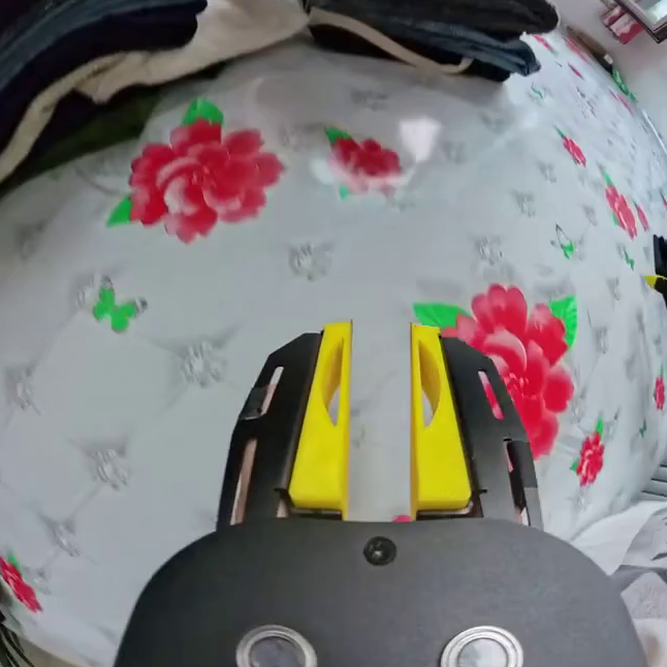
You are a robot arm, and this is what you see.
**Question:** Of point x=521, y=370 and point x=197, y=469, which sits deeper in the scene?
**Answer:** point x=521, y=370

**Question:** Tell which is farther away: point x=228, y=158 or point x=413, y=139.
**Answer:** point x=413, y=139

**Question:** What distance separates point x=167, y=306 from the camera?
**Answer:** about 225 millimetres

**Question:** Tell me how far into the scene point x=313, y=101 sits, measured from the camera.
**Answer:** about 281 millimetres

